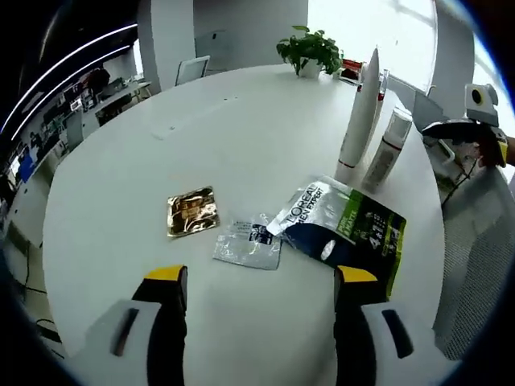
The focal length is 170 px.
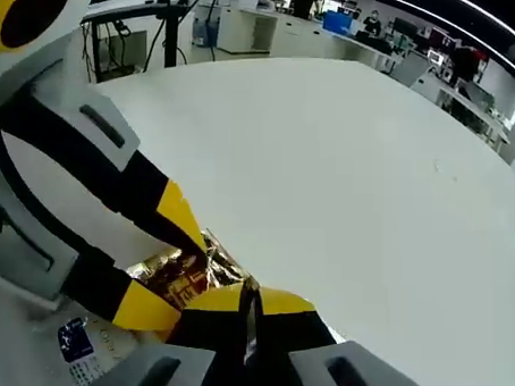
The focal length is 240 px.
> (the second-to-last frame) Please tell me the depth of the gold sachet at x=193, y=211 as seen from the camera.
19.6 cm.
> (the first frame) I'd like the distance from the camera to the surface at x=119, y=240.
16.2 cm.
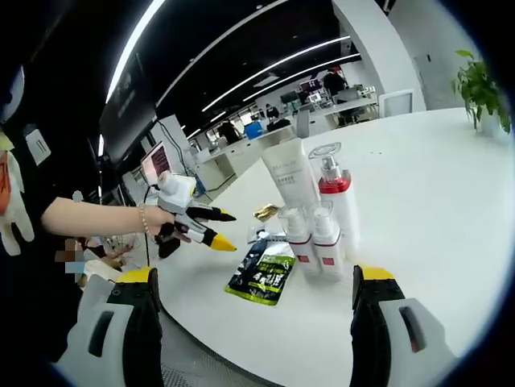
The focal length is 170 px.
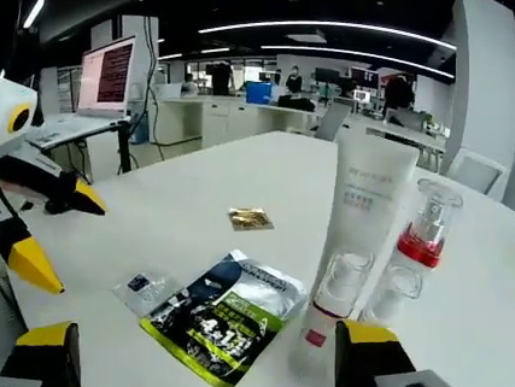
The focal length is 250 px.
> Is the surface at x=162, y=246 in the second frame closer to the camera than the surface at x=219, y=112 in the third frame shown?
Yes.
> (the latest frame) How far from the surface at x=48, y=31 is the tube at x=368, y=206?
104.0 cm.
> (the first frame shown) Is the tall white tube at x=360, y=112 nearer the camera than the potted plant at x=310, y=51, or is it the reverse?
The tall white tube.
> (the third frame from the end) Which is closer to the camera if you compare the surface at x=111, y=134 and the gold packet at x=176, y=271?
The surface at x=111, y=134.
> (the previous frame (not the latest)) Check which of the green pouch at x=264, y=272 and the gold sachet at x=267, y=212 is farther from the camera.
The gold sachet.
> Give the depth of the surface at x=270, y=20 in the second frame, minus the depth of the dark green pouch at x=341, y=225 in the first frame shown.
271.1 cm.
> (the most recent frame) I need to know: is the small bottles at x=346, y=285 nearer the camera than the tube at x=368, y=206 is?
Yes.
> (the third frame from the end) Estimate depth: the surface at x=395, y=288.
14.7 cm.
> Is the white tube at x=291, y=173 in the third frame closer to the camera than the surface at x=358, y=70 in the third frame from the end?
Yes.
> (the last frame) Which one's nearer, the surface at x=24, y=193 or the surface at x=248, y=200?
The surface at x=24, y=193.
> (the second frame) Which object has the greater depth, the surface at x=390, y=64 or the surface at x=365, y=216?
The surface at x=390, y=64.
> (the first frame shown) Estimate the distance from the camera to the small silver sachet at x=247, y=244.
17.0 cm.
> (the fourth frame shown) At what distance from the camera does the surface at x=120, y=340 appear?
18.7 cm.
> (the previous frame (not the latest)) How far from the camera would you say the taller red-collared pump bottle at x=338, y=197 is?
18.1 cm.
